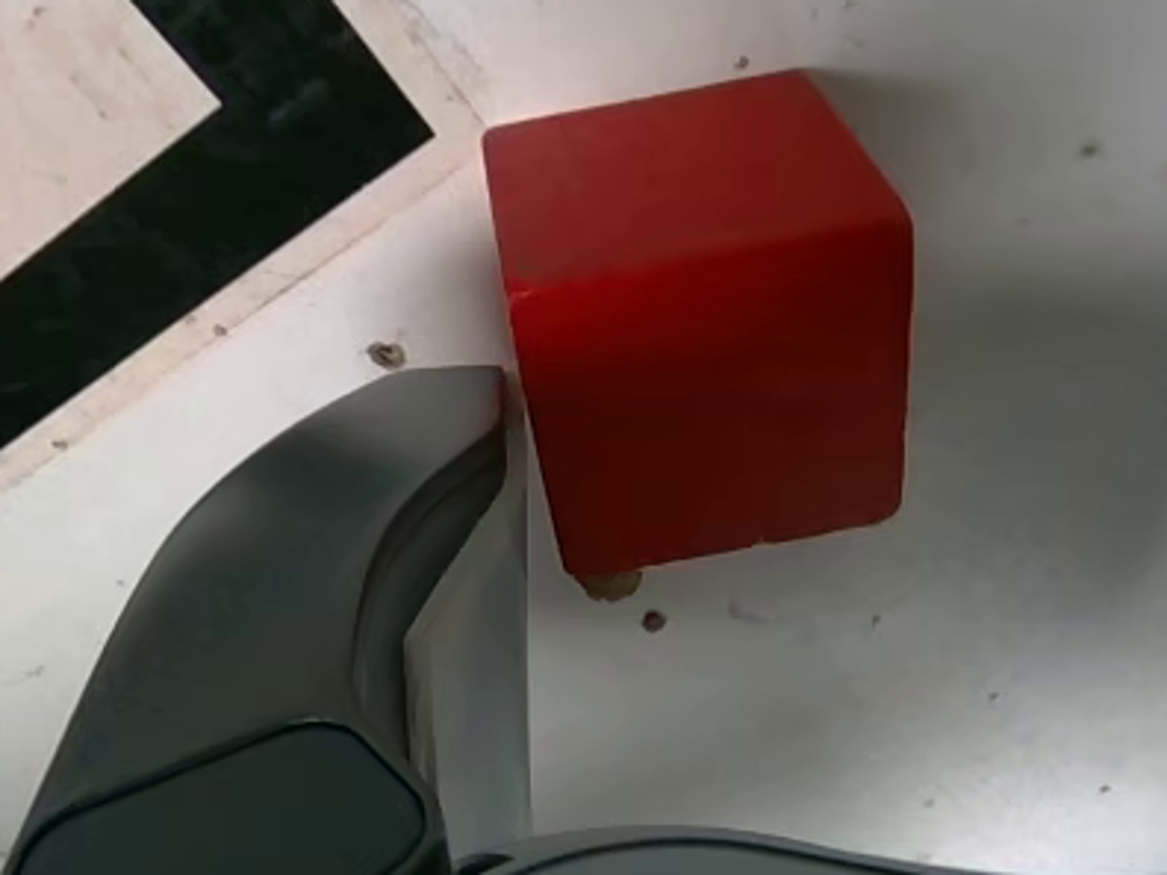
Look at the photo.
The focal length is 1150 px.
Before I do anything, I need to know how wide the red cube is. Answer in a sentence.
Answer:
The red cube is roughly 38mm across.
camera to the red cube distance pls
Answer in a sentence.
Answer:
The red cube lies at roughly 109mm from the camera.
